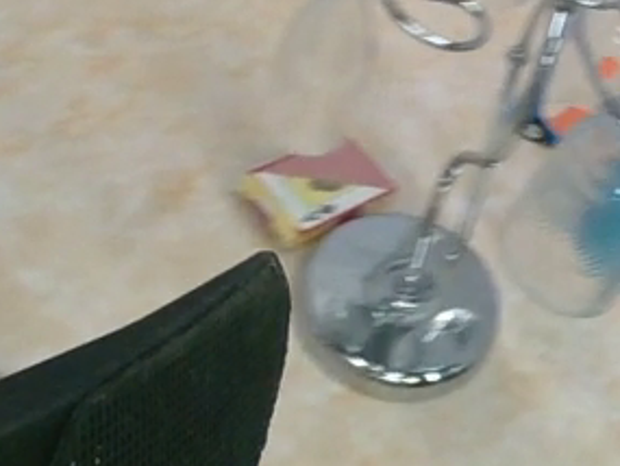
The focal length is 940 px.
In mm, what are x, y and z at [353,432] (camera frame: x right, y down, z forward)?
(31, 128, 637)

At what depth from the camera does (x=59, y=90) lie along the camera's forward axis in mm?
755

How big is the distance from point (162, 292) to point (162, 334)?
56.3 centimetres

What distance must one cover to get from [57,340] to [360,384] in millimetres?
186

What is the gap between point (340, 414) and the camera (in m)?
0.642

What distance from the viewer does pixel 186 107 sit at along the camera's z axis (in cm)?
77.0

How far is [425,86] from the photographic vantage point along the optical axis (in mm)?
841

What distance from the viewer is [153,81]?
0.779 m

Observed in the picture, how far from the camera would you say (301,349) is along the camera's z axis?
66.7 centimetres

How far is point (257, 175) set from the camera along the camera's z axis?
71.9 cm

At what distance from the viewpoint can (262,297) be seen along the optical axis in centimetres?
14.1

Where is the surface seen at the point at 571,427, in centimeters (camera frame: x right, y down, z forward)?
(18.5, 14.1, 66.6)

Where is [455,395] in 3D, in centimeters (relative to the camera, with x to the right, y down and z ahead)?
(10.2, 11.3, 66.5)

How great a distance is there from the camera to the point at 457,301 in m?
0.687

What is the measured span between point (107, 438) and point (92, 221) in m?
0.611

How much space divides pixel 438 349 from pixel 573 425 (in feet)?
0.371

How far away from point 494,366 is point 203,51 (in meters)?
0.352
